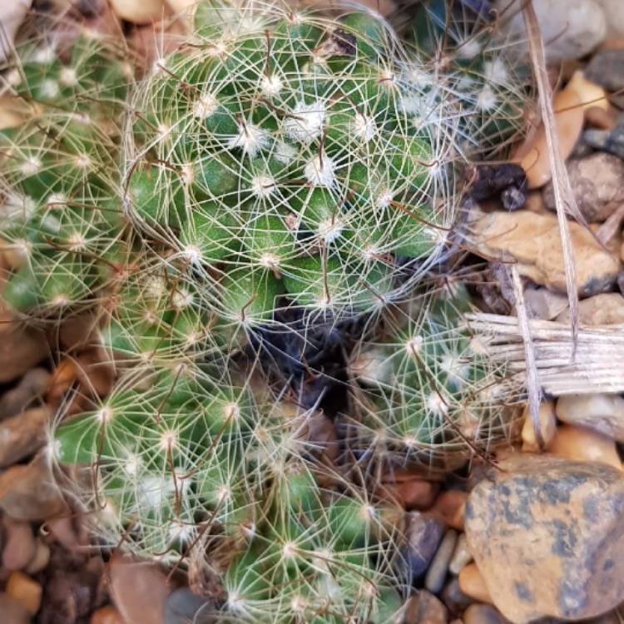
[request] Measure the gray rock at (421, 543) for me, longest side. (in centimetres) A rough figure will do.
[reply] 1
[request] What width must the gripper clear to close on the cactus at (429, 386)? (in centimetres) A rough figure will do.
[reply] 3
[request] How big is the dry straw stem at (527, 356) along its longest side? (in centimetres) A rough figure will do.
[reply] 3
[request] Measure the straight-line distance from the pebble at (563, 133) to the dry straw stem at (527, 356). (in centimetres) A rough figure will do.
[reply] 4
